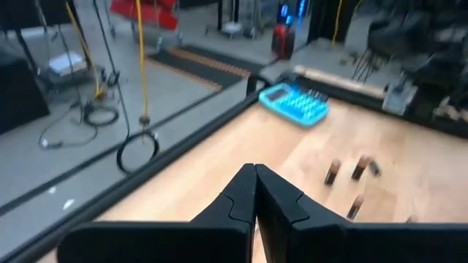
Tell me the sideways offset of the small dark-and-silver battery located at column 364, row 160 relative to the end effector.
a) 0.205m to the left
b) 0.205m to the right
b
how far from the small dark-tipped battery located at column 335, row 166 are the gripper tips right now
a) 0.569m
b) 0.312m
b
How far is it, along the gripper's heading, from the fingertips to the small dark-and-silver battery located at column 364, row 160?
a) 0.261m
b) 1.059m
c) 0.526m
a
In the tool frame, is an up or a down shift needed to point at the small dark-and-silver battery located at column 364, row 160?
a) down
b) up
a
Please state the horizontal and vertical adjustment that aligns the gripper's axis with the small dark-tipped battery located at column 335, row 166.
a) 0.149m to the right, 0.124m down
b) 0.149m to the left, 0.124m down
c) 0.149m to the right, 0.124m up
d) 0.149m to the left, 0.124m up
a
